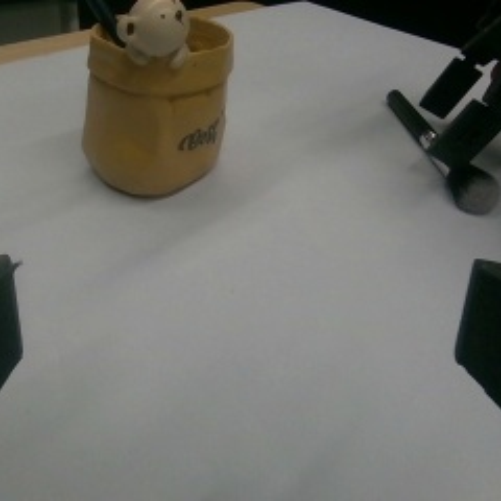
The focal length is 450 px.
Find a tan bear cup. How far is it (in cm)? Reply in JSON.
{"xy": [157, 99], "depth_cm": 21.8}
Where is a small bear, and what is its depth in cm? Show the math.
Position in the image: (153, 26)
Endpoints: (120, 34), (186, 34)
Apparent size = 186 - 120 = 66 px
Physical size ~ 2.9 cm
Depth = focal length * physical size / apparent size = 450 * 2.9 / 66 = 19.8 cm
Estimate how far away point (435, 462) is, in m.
0.16
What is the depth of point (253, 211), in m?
0.26
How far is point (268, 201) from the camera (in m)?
0.26
